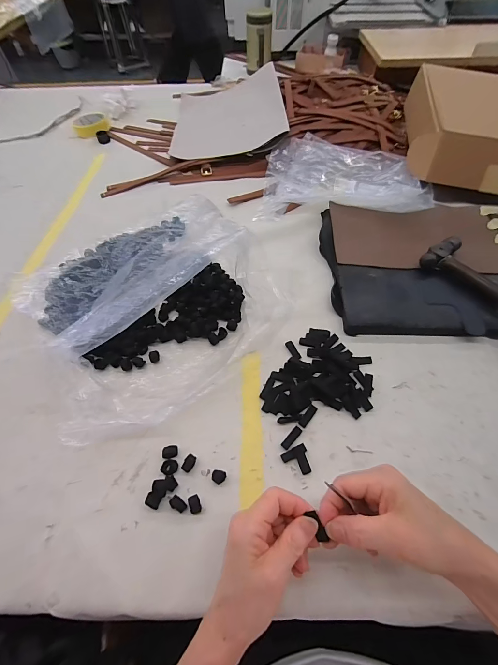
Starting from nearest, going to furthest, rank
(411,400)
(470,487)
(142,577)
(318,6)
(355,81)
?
1. (142,577)
2. (470,487)
3. (411,400)
4. (355,81)
5. (318,6)

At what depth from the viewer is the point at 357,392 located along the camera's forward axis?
36.7cm

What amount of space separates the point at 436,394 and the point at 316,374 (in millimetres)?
147

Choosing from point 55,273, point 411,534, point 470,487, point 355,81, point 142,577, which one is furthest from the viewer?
point 355,81

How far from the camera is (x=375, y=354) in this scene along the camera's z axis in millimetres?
401

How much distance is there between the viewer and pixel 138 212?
1.917ft

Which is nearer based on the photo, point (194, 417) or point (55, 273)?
point (194, 417)

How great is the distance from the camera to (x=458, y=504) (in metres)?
0.30

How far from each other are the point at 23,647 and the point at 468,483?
59.8cm

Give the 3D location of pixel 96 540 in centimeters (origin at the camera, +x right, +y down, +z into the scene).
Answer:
(-14.9, 20.3, 29.5)

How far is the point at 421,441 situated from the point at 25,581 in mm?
413

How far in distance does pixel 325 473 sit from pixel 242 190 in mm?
524

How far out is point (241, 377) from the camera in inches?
15.16

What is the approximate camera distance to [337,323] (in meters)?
0.43

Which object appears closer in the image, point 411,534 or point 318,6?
point 411,534

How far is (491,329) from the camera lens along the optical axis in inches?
16.61

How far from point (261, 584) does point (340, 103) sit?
3.144 ft

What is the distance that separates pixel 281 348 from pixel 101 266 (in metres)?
0.31

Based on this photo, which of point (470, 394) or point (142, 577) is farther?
point (470, 394)

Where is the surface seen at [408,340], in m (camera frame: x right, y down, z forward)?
(0.220, 0.011, 0.418)

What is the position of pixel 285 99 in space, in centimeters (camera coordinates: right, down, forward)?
(9.4, -59.3, 77.1)

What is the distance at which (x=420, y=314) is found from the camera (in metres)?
0.42

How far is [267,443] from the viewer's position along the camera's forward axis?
0.34 meters
